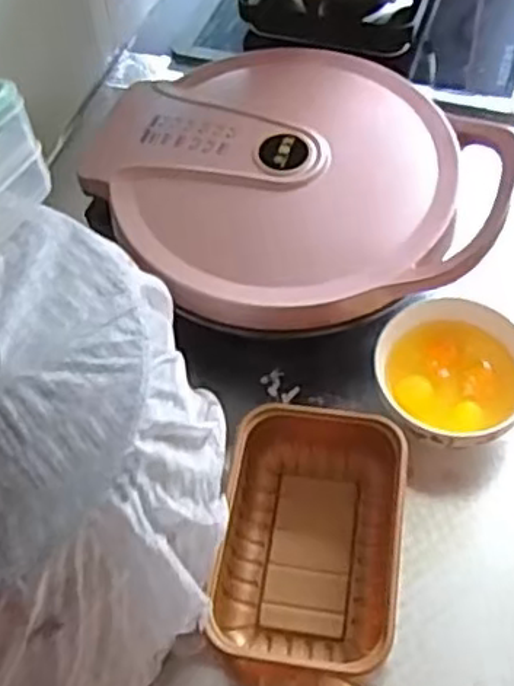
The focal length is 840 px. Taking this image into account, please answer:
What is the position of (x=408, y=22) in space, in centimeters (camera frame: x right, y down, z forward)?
(18.4, -38.9, 98.0)

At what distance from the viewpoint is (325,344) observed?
0.82m

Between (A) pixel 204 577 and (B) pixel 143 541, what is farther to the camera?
(A) pixel 204 577

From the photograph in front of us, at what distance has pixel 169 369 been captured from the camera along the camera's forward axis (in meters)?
0.51

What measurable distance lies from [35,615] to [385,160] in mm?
496

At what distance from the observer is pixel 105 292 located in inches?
18.85

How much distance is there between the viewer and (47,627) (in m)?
0.45

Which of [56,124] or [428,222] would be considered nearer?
[428,222]

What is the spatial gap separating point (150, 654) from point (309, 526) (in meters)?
0.19

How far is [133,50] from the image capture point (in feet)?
3.48

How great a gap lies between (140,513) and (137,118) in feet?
1.61

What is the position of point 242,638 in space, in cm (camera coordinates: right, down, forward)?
(-1.0, 21.6, 64.2)

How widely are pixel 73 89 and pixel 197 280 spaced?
14.74 inches

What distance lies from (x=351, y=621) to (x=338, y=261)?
0.28 metres

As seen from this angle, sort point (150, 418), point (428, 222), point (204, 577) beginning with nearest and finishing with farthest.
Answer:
point (150, 418), point (204, 577), point (428, 222)

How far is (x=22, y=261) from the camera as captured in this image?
0.48 metres

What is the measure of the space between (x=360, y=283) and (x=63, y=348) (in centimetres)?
32.4

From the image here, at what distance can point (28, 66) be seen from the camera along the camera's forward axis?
83.2cm

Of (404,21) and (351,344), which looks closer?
(351,344)

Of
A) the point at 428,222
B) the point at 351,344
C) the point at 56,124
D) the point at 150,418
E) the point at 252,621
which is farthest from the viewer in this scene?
the point at 56,124

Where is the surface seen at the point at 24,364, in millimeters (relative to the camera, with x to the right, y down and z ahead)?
(-119, 11, 433)

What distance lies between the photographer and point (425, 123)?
0.79 m

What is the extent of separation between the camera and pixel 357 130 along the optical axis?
0.77 m
